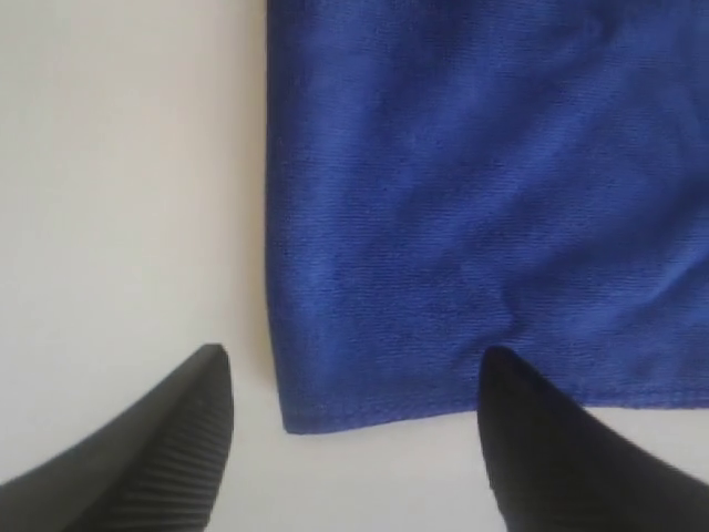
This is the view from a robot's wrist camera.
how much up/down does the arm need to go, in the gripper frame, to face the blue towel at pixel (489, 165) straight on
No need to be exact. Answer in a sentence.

The up/down move of the end effector in its own frame that lines it up with the blue towel is 3 centimetres up.

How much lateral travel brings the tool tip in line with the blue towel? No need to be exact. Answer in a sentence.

Centering the tool tip on the blue towel calls for a sideways translation of 4 centimetres right.

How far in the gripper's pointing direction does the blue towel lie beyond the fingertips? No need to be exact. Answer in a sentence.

Only counting the approach direction, the blue towel is forward of the fingertip plane by 8 centimetres.

